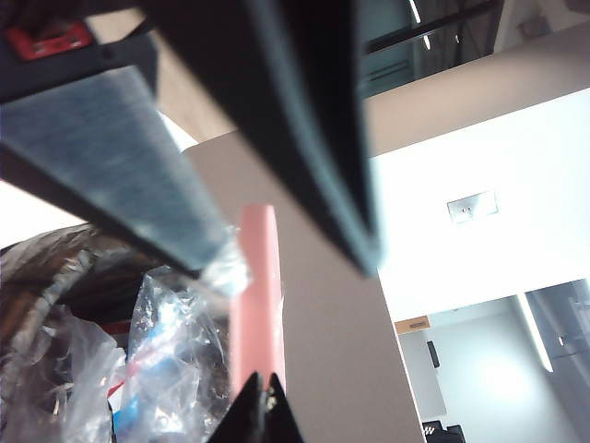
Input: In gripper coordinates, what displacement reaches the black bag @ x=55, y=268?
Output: 8.8cm to the left, 2.1cm down, 6.7cm forward
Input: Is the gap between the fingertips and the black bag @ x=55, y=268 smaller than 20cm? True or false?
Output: True
